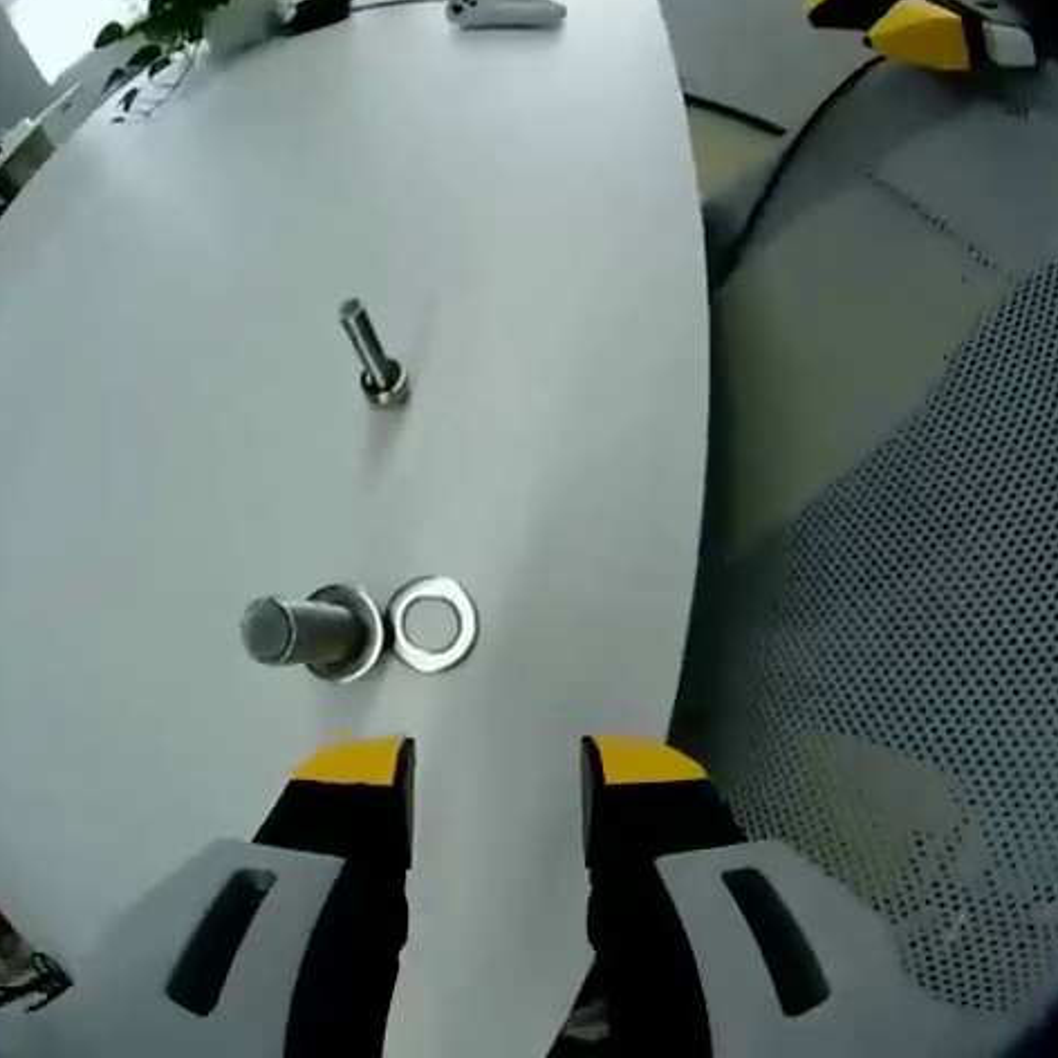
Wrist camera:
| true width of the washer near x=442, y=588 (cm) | 3.4 |
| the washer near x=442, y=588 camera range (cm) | 18.7 |
